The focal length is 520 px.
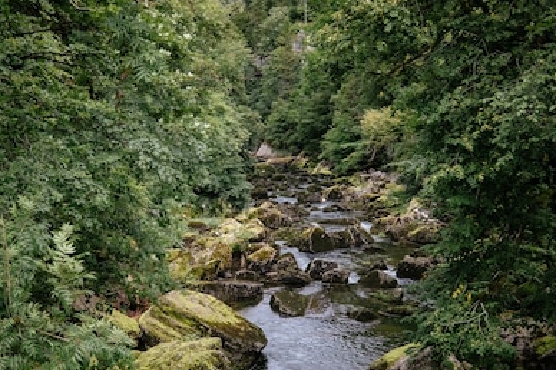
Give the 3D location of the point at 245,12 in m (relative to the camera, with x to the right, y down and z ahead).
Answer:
(-4.85, -25.92, 79.12)

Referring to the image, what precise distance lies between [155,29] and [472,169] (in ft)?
16.2

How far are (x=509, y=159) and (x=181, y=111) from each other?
5.19 meters

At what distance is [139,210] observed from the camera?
724 centimetres

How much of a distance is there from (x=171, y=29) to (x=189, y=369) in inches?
244

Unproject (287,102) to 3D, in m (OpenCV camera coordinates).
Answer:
(1.08, -9.60, 61.28)

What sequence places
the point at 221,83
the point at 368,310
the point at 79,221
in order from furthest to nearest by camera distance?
the point at 221,83, the point at 368,310, the point at 79,221

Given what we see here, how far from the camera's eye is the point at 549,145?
7.83 meters

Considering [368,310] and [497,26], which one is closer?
[497,26]

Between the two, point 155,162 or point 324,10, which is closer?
point 155,162

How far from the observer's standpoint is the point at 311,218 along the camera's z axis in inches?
1241

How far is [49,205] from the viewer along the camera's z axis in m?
4.96

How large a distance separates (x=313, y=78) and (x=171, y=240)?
414cm

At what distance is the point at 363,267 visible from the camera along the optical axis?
21294mm

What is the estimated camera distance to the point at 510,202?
27.7ft

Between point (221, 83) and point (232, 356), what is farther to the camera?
point (221, 83)

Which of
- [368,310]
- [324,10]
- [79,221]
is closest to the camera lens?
[79,221]

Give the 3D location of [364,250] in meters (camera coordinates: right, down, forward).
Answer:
(4.01, 3.02, 24.13)

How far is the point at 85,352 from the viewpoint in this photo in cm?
375

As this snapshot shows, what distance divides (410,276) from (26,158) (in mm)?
16867

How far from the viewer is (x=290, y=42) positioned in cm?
6265

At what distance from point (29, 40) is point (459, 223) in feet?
22.1

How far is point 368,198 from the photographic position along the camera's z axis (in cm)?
3540
